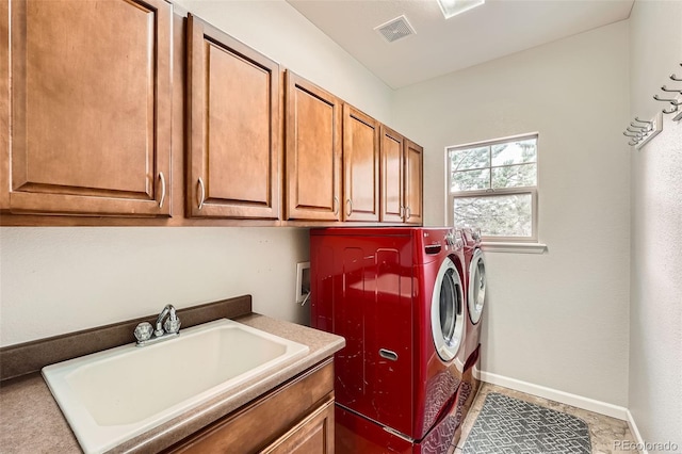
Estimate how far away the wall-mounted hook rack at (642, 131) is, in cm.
167.6
